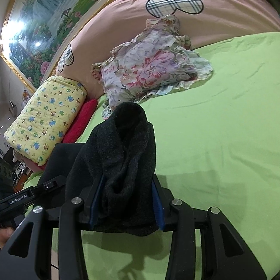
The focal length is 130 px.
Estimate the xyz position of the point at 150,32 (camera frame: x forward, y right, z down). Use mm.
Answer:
(331, 45, -355)

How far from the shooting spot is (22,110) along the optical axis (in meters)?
0.528

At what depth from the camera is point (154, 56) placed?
1.158ft

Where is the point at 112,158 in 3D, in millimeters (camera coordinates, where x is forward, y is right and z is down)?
(105, -22, 15)

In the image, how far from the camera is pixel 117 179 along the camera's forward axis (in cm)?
9.7

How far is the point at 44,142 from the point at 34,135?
0.229ft

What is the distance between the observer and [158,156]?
0.256 m

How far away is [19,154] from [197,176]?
74.7cm

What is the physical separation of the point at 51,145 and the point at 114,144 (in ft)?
1.779

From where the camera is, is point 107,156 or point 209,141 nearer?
point 107,156

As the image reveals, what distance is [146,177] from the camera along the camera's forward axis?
0.106 m

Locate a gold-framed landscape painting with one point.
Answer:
[41, 28]

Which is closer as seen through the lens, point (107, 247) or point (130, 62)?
point (107, 247)

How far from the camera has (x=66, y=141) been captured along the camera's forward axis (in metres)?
0.548

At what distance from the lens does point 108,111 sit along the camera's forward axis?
0.546m

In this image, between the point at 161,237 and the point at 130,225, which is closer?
the point at 130,225

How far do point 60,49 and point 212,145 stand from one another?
1.063 m

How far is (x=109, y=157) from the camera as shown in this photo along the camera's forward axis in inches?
4.18
